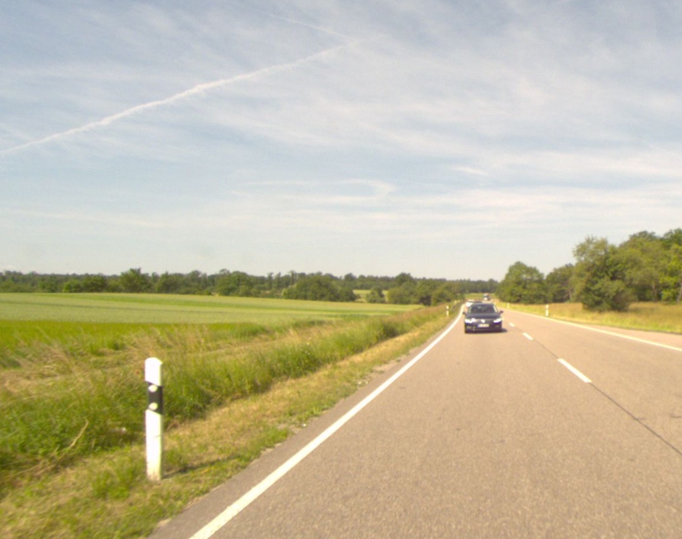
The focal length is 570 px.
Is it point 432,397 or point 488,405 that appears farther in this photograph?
point 432,397

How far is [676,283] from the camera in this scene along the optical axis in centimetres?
6215

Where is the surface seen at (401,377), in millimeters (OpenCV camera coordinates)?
(1427, 2431, 12623)

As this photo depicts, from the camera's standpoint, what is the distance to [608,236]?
53.8m

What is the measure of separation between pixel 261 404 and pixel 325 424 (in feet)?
8.09

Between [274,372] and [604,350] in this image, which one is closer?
[274,372]

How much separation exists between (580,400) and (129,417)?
6.31 meters

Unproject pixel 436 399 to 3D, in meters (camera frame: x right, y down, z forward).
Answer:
(1.70, 2.24, 9.63)

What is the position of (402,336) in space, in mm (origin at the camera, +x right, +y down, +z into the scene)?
(3208, 3283, 27917)

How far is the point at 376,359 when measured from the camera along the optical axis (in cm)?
1687

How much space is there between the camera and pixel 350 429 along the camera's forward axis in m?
7.73

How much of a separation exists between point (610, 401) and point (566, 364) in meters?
5.05

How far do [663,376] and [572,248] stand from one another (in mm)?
49611

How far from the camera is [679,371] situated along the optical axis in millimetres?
10644

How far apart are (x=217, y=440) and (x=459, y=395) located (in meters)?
4.11

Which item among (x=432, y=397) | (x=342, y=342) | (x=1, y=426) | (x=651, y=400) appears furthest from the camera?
(x=342, y=342)

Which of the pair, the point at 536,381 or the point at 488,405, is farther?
the point at 536,381

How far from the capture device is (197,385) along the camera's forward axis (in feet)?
32.8

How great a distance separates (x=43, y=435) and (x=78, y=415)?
346mm

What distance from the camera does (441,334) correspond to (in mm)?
27085

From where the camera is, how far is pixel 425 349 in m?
19.7

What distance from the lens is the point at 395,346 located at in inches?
856

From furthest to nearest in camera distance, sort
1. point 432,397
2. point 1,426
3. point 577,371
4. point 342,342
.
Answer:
point 342,342 > point 577,371 > point 432,397 > point 1,426
